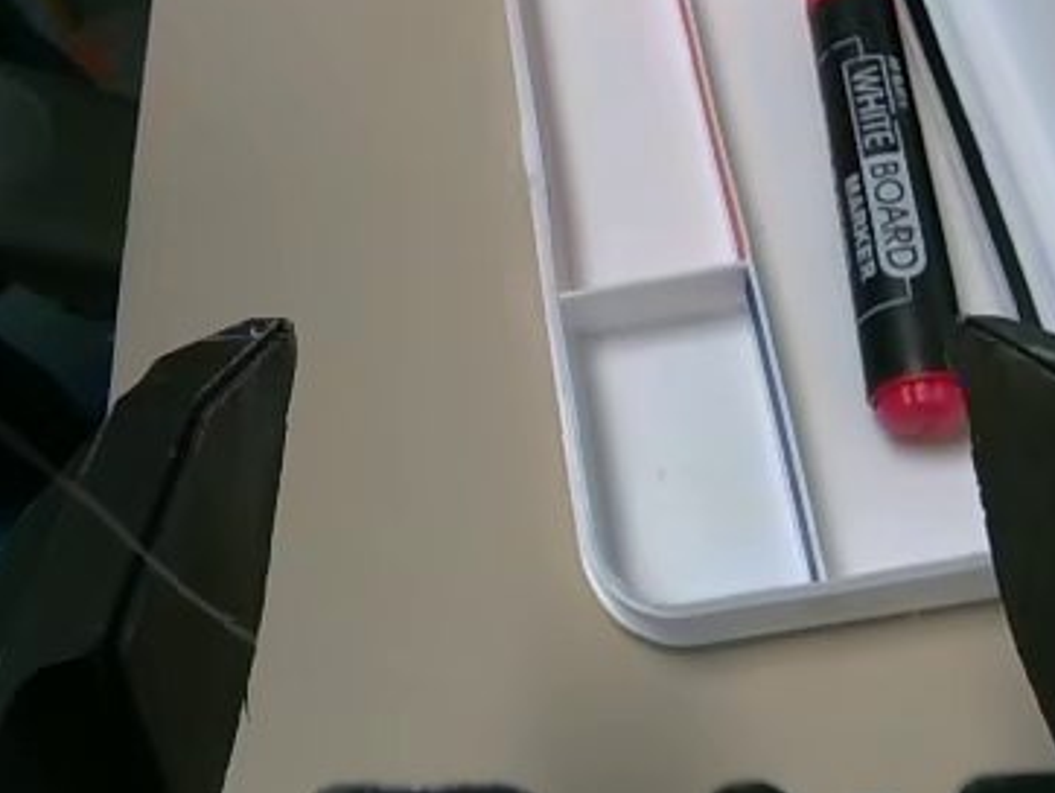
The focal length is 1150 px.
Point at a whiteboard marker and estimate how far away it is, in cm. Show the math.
Pixel: (878, 164)
Opposite edges: (835, 176), (925, 162)
Span in pixels = √((925 − 835)² + (176 − 162)²) = 91 px
True span ≈ 1.6 cm
Distance from the camera = focal length × true span / span in pixels = 1150 × 1.6 / 91 = 20.2 cm
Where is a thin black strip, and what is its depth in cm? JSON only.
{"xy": [945, 77], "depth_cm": 23.3}
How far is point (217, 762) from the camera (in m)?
0.10
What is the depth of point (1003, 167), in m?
0.21
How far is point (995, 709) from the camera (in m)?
0.18
